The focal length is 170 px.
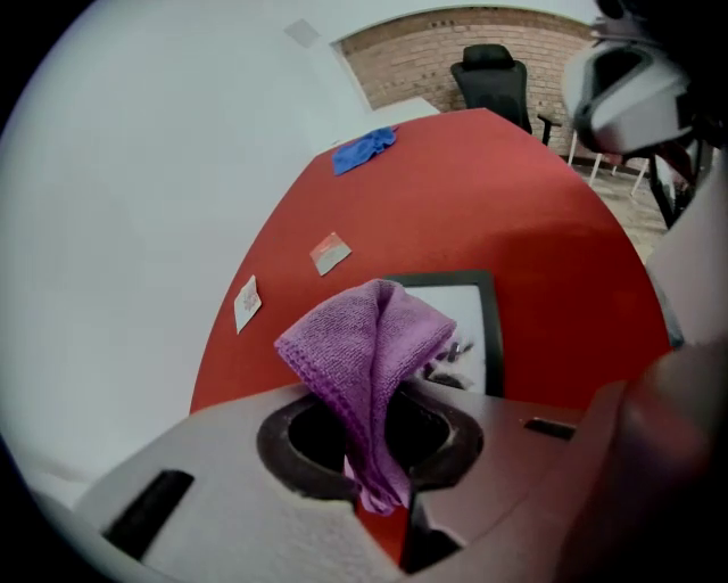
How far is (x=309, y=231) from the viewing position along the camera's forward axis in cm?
33.8

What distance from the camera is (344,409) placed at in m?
0.065

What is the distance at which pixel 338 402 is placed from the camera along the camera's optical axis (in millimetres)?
65

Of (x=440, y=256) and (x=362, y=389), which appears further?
(x=440, y=256)

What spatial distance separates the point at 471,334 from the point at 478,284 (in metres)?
0.050

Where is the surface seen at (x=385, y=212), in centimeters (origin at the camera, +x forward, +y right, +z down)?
(27.2, 3.3, -13.0)

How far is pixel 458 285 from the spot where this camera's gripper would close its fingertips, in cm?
11.1

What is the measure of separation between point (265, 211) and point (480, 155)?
2.032 feet

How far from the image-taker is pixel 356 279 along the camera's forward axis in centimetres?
22.6

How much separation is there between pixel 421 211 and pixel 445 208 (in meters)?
0.036

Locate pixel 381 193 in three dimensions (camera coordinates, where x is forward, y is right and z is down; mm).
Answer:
(307, 31, -189)

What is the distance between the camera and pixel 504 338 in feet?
0.409

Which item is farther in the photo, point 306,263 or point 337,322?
point 306,263

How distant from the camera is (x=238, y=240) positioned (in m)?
0.418

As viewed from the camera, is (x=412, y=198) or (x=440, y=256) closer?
(x=440, y=256)

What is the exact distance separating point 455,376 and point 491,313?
6.4cm

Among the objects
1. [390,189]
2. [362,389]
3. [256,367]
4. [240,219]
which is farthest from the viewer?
[240,219]

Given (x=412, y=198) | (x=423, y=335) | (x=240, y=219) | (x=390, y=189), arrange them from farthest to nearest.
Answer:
1. (x=240, y=219)
2. (x=390, y=189)
3. (x=412, y=198)
4. (x=423, y=335)

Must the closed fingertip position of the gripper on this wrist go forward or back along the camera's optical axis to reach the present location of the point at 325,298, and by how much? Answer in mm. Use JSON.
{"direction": "forward", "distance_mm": 120}

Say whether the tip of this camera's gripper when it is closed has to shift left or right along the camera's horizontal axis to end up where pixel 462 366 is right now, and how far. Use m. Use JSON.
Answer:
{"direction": "right", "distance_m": 0.072}

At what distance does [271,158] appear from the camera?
19.64 inches

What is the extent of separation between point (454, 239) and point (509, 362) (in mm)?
149

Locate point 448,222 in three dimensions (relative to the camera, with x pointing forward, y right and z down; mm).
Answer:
(211, 113, -91)

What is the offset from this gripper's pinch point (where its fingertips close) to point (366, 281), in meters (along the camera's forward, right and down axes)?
(0.107, -0.006, -0.064)

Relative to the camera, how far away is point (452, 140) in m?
0.333

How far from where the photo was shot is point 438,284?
0.540 feet

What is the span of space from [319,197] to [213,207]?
11.55 inches
